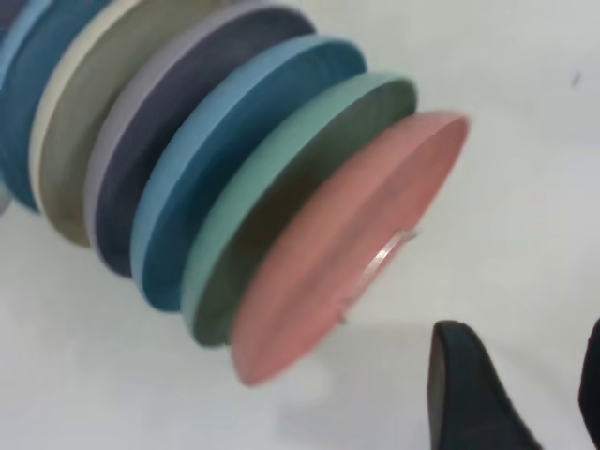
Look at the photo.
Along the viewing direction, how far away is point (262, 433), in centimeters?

approximately 44.8 cm

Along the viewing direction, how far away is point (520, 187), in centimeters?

approximately 44.4 cm

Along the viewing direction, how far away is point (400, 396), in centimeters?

approximately 43.8 cm

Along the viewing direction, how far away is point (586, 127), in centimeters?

approximately 43.3 cm

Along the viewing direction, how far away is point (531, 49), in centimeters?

approximately 44.5 cm

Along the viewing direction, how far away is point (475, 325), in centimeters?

approximately 43.8 cm

